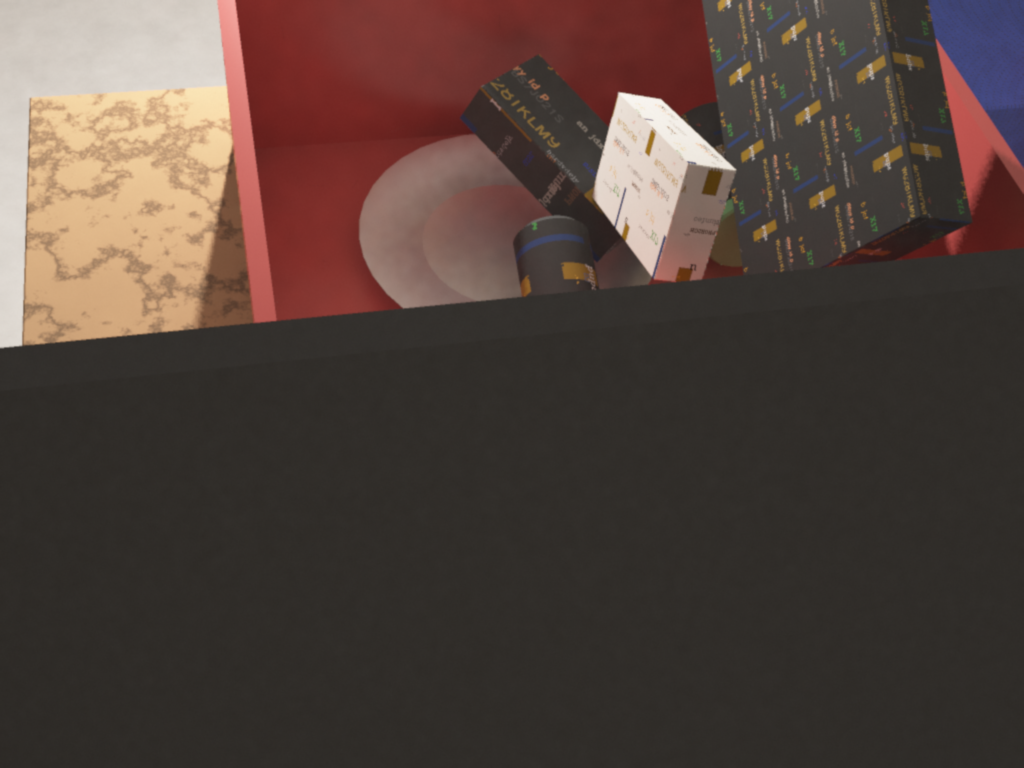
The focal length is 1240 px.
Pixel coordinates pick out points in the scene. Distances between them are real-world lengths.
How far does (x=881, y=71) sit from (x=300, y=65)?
0.497 metres

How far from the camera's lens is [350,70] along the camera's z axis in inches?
43.29

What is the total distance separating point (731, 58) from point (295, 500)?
657 mm

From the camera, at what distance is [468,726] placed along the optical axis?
762mm

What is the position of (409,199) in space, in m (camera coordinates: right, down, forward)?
(-0.092, -0.165, 1.108)

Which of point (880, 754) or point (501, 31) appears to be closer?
point (880, 754)

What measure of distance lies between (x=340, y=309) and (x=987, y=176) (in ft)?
1.761

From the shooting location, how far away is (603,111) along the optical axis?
47.27 inches

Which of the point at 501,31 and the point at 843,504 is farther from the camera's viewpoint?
the point at 501,31

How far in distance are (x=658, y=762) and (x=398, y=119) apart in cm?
62.0

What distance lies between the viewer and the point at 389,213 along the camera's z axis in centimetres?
109.1

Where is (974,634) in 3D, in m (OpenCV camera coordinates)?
(0.308, 0.167, 0.823)

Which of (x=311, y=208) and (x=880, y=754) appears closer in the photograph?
(x=880, y=754)

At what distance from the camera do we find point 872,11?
0.884 metres

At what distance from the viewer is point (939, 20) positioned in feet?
8.308

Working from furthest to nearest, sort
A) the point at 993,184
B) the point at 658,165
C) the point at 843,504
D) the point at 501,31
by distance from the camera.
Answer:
the point at 501,31, the point at 993,184, the point at 658,165, the point at 843,504

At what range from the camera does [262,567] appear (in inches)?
22.21

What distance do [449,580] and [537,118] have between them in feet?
1.763

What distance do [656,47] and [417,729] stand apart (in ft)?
2.255

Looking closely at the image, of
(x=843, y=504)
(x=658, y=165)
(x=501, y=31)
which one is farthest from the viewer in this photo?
(x=501, y=31)

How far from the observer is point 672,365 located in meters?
0.508

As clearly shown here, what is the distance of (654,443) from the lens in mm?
552

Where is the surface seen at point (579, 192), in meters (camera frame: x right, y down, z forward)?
(0.056, -0.158, 1.022)
